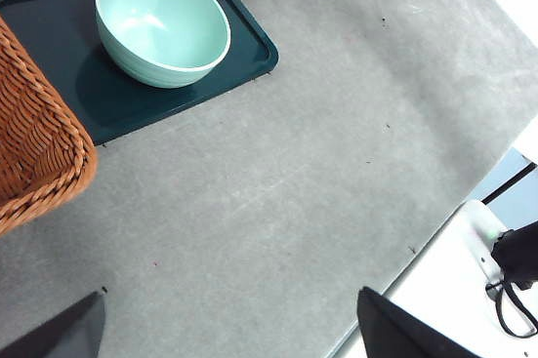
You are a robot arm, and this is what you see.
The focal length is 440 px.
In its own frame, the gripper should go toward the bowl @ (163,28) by 71 mm to the left and 72 mm up.
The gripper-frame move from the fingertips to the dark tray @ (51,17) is 166 mm to the left, 82 mm up and 331 mm forward.
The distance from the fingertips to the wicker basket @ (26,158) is 257 mm.
